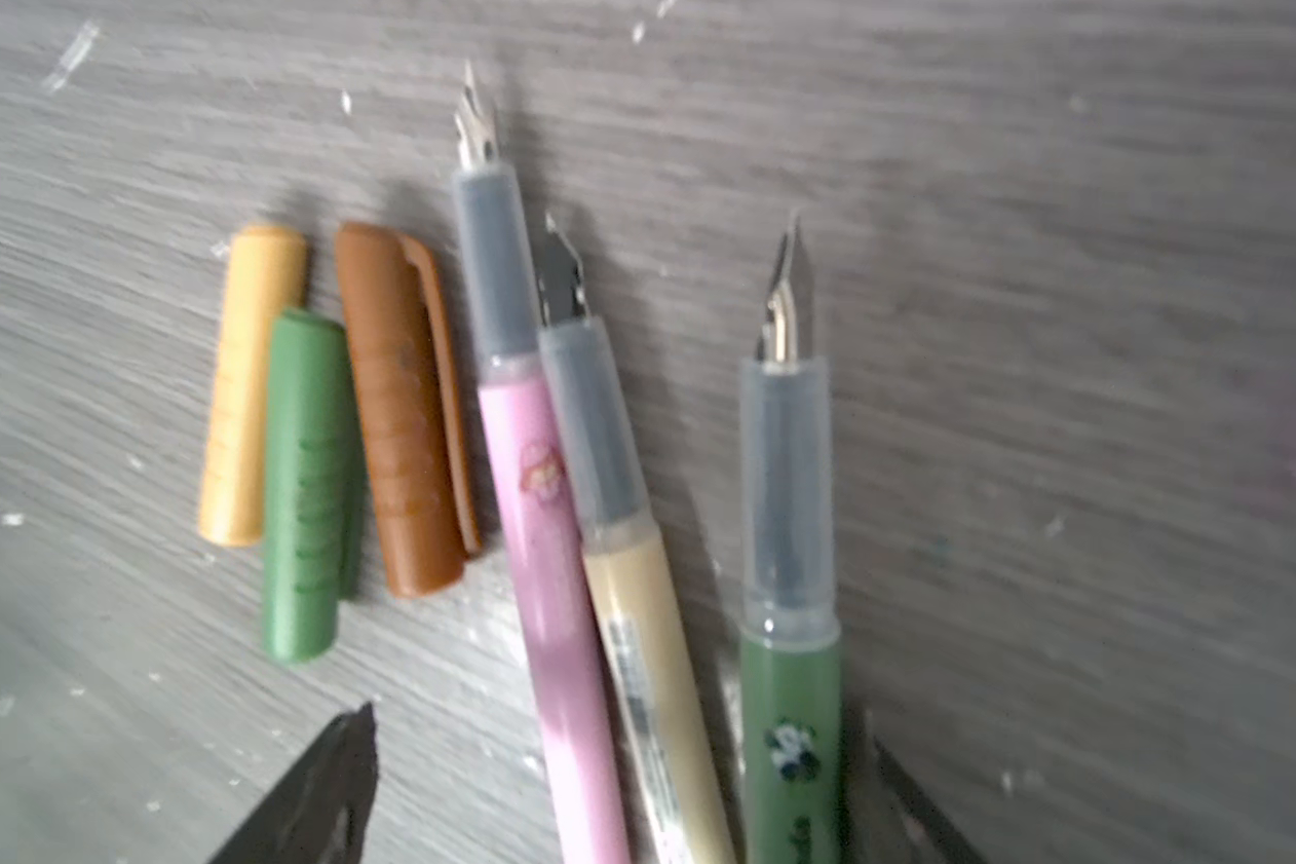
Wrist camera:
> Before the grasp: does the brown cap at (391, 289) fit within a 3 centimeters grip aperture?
yes
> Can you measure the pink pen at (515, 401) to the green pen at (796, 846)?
That's roughly 6.6 centimeters.
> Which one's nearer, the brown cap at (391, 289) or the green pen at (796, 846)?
Looks like the green pen.
